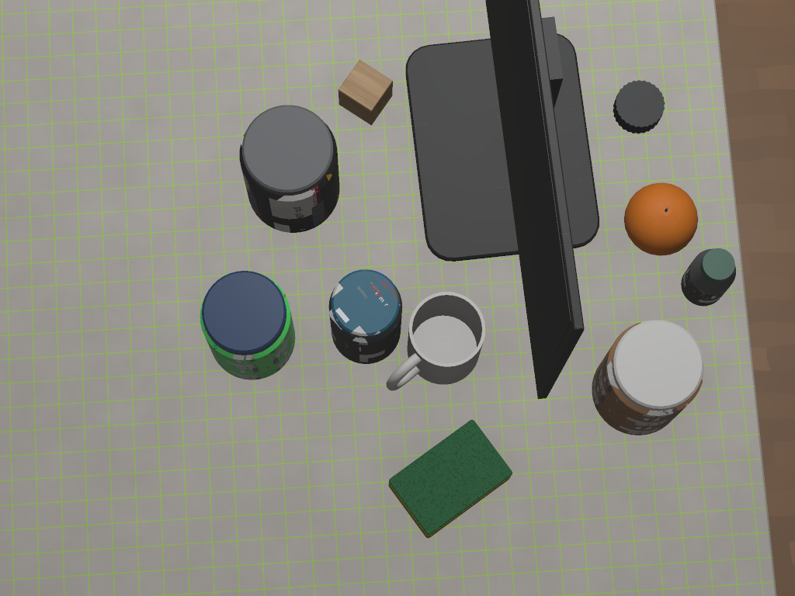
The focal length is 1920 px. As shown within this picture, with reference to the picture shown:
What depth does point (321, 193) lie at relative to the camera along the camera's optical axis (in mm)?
1758

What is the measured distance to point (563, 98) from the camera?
6.179ft

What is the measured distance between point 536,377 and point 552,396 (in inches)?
3.48

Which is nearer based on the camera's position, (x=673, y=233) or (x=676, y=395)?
(x=676, y=395)

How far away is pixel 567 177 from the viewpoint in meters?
1.867

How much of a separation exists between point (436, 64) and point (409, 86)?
0.036 meters

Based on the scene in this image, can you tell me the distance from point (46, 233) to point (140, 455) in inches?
9.32

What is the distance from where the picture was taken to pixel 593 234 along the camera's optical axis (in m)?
1.855

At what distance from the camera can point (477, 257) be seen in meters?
1.850

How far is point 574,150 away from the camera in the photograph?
1.872 m

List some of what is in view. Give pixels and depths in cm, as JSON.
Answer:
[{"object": "monitor", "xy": [509, 164], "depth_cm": 177.6}, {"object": "jar", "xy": [366, 316], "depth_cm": 170.9}]

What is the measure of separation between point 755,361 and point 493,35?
981 mm

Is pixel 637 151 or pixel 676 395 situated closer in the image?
pixel 676 395

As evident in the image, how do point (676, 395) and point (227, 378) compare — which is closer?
point (676, 395)

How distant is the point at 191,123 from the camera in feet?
6.181

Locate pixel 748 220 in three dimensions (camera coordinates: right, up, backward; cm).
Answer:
(48.9, 10.9, -266.9)

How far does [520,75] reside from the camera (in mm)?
1606

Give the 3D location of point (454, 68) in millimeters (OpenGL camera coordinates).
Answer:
(56, 226, -1889)
